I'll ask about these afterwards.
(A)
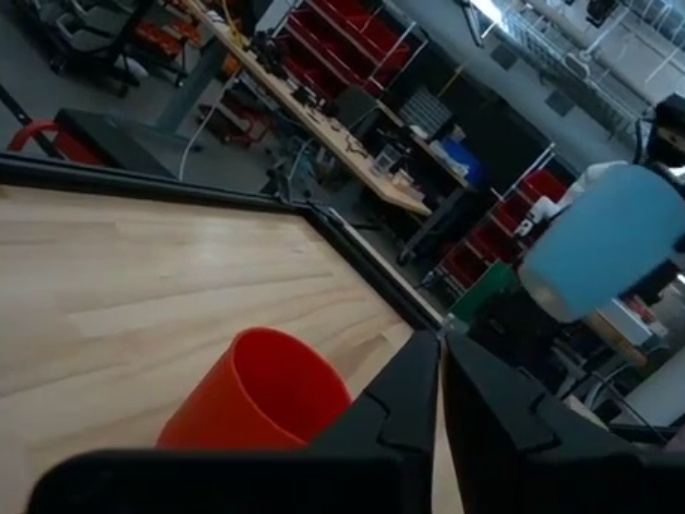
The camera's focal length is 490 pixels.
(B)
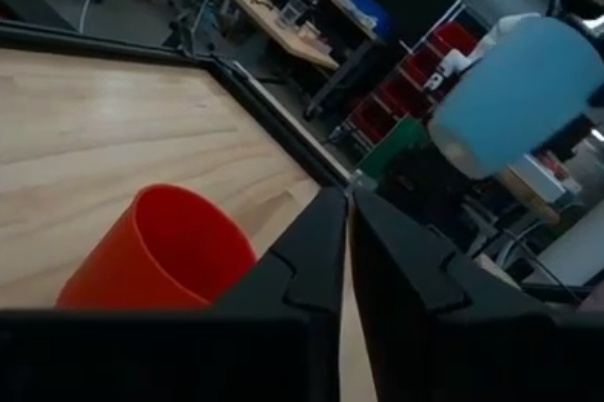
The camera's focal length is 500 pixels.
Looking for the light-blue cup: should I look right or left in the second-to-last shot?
right
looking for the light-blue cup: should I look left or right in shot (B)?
right
